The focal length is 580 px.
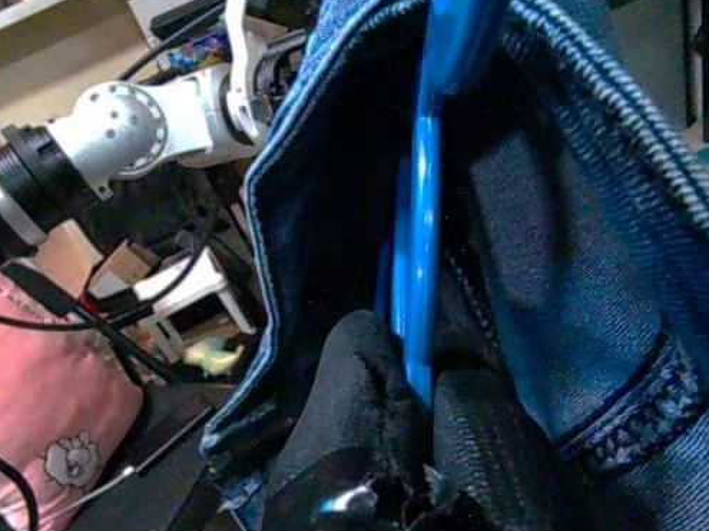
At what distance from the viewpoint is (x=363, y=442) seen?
0.062 metres

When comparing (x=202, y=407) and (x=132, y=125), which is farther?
(x=202, y=407)

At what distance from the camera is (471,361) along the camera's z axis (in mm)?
74

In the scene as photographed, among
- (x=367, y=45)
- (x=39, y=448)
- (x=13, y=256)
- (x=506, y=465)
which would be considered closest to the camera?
(x=506, y=465)

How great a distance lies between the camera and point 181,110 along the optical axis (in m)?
0.357

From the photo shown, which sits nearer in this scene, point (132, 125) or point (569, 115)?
point (569, 115)

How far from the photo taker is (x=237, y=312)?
1243 millimetres

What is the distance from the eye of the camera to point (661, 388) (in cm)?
9.8

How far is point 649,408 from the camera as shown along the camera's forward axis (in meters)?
0.101

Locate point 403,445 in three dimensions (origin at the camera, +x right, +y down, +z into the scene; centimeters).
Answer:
(0.5, 2.0, 6.3)

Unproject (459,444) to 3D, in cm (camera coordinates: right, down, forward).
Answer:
(1.1, 2.0, 6.3)

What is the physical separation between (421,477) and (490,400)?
0.51 inches

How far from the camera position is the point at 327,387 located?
0.072 metres

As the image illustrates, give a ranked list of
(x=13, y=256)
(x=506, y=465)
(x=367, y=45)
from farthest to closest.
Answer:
(x=13, y=256) → (x=367, y=45) → (x=506, y=465)

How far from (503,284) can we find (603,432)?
3.5cm

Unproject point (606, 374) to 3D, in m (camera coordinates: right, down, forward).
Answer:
(0.048, 0.021, 0.110)

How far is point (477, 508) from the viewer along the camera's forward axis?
5.8cm

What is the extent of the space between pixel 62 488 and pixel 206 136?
65.2cm

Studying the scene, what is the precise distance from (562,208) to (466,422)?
5.3 centimetres

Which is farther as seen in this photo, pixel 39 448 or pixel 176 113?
pixel 39 448

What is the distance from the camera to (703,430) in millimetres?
92

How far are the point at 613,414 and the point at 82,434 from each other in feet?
2.828

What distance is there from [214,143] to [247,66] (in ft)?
0.184
